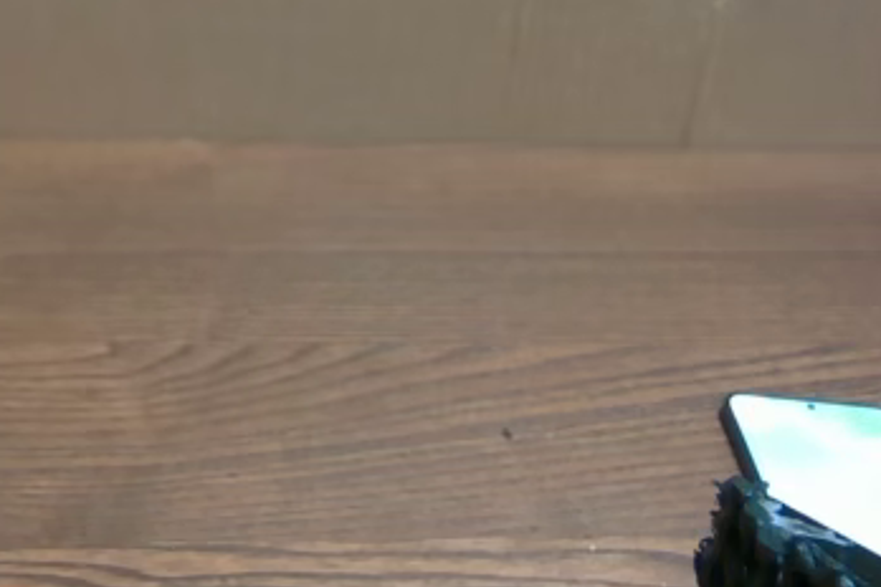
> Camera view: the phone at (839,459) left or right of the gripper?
Right, no doubt.
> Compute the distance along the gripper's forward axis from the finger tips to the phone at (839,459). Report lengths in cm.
Something like 18.8 cm.
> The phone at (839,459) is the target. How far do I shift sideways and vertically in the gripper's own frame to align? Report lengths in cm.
Move 20.7 cm right and 15.4 cm down.
